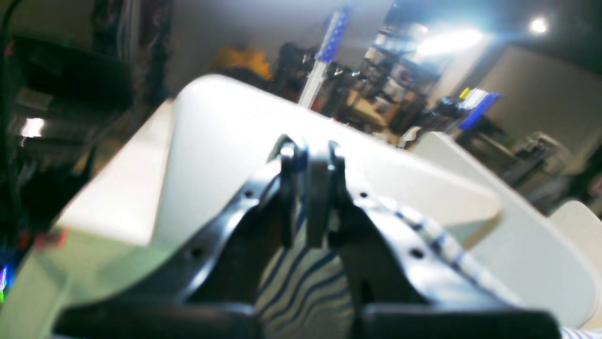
<question>Estimate how far the spot at pixel [368, 153] lies from the spot at pixel [223, 120] in the physical scene.
A) 483 mm
B) 145 mm
C) 881 mm
D) 265 mm</question>
<answer>D)</answer>
<question>Tell me how far into the scene the spot at pixel [174, 213] sits, measured from the camera.
A) 1861 mm
B) 983 mm
C) 519 mm</question>
<answer>C)</answer>
<question>Tell me how far into the scene the spot at pixel [67, 127] sits, measured from the camera.
A) 196 mm
B) 631 mm
C) 352 mm
D) 110 mm</question>
<answer>B)</answer>
